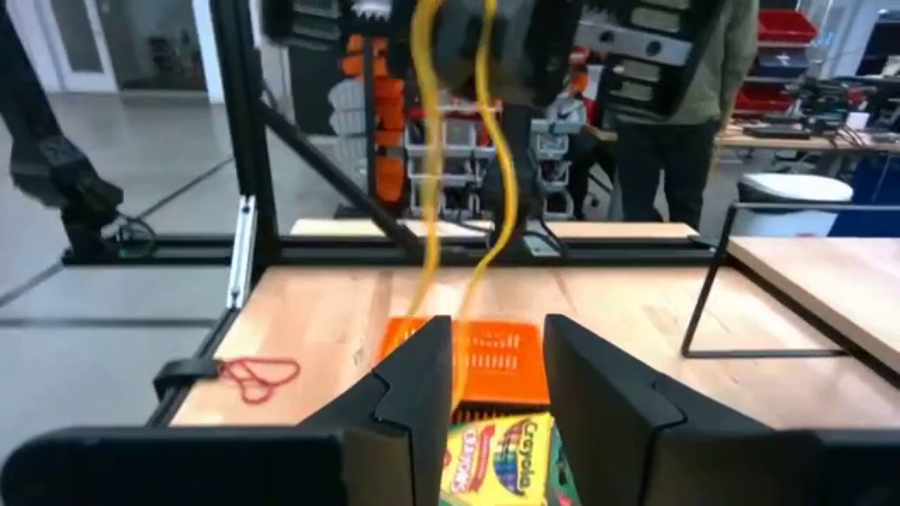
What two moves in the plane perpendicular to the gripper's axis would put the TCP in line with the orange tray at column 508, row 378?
4.1 cm to the right, then 19.9 cm down.
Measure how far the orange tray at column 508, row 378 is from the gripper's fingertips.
About 32.8 cm.
